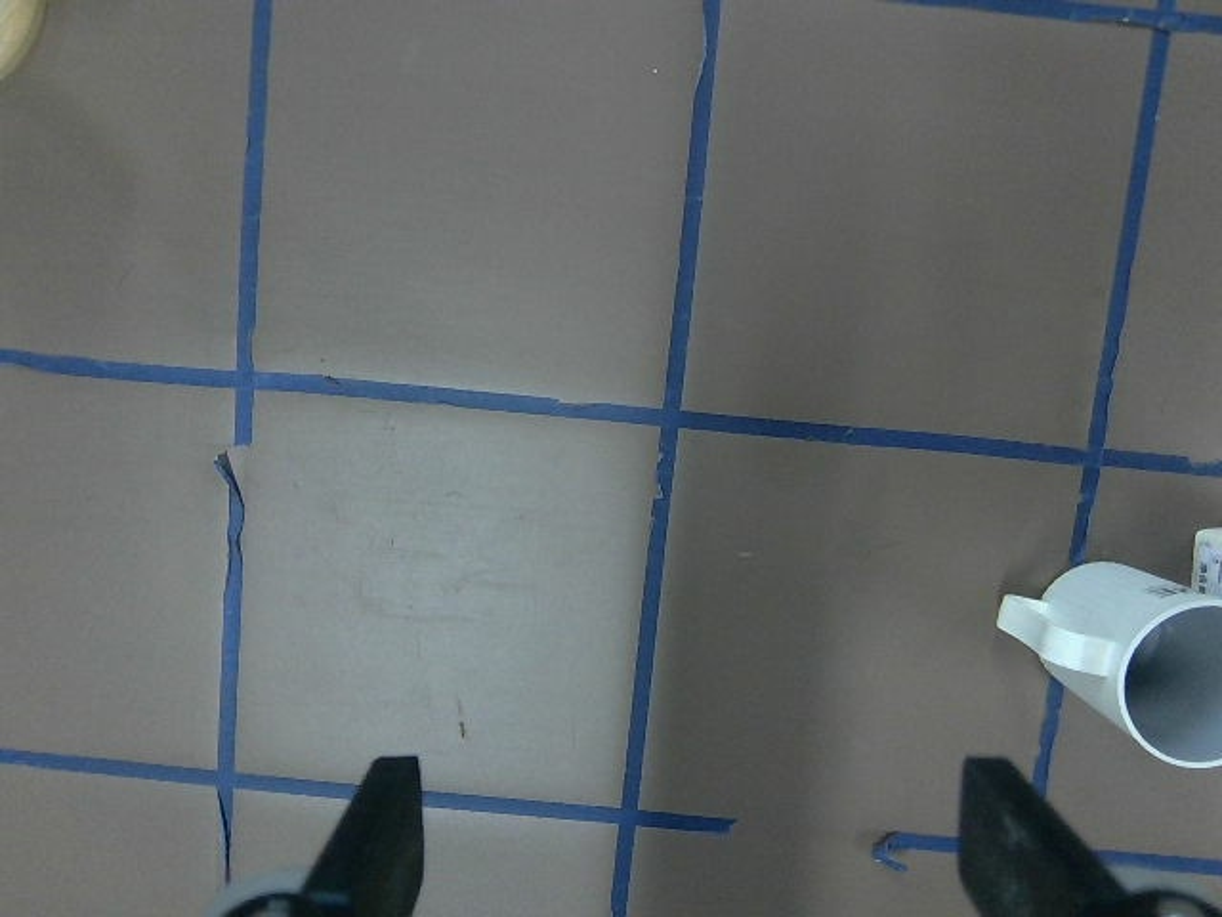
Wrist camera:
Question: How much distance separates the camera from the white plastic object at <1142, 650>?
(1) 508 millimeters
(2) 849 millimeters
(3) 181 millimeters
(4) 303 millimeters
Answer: 1

